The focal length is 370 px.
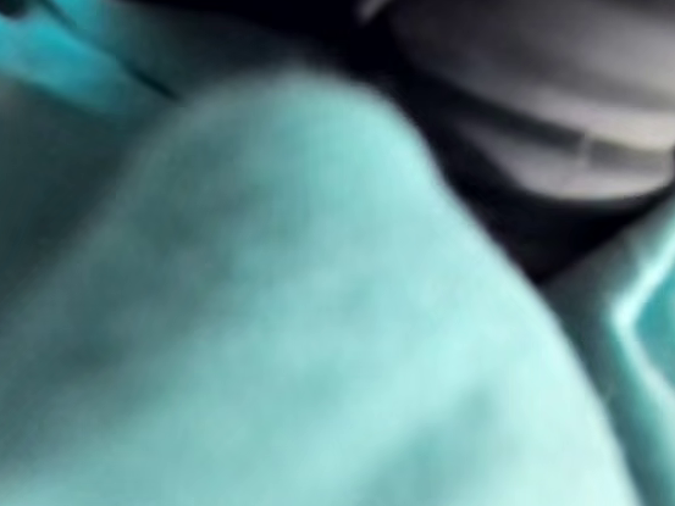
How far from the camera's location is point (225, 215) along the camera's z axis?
5.3 centimetres

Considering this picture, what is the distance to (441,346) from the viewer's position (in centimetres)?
4.9

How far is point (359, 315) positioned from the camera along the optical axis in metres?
0.05

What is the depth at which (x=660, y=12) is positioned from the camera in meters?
0.04

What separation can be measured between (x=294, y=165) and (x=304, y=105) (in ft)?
0.03

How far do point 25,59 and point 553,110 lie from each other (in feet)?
0.30

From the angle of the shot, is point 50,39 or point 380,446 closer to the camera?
point 380,446

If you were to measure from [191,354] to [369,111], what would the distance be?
1.67 inches

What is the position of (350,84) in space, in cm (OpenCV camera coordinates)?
(0.2, -2.8, 6.1)

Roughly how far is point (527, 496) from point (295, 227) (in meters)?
0.04

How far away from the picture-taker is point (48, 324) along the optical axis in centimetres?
5.0

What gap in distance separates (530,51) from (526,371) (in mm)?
44

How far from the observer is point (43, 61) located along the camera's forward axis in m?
0.07

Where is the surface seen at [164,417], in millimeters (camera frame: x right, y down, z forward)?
(-19, 18, 41)

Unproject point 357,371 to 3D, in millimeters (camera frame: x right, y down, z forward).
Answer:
(2, 15, 46)

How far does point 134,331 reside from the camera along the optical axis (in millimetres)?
47

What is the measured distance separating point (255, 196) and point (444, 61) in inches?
1.34

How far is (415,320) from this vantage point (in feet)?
0.16

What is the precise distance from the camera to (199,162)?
0.185ft

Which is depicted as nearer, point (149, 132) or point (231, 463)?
point (231, 463)
